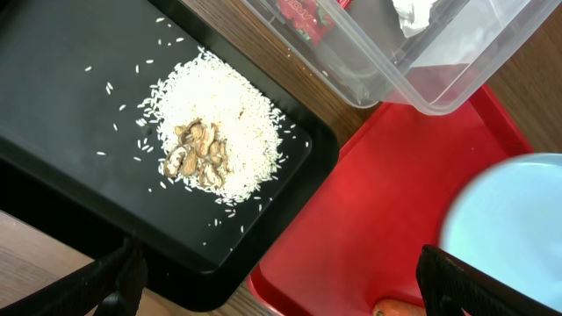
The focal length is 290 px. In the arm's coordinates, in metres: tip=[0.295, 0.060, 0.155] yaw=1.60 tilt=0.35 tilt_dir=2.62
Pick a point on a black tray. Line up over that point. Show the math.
Black tray: pixel (63, 35)
Where the gripper would land: (246, 169)
Offset right in the picture: about -0.135 m
Offset up in the picture: about 0.104 m
Picture right, in the arm's axes = (cos(yaw), sin(yaw)) = (cos(1.60), sin(1.60)) = (-0.029, 1.000)
Picture up, in the arm's axes = (-sin(yaw), cos(yaw)) = (-1.000, -0.029)
Move = offset right * picture right + offset up * picture up = -0.135 * (-0.029, 1.000) + 0.104 * (-1.000, -0.029) = (-0.100, -0.138) m
Target = tip + move = (0.295, 0.060) + (-0.100, -0.138) = (0.195, -0.078) m
Length of the move = sqrt((-0.100)^2 + (-0.138)^2) = 0.170 m
Lined up before moving (within 0.02 m)? 0.170 >= 0.02, so no
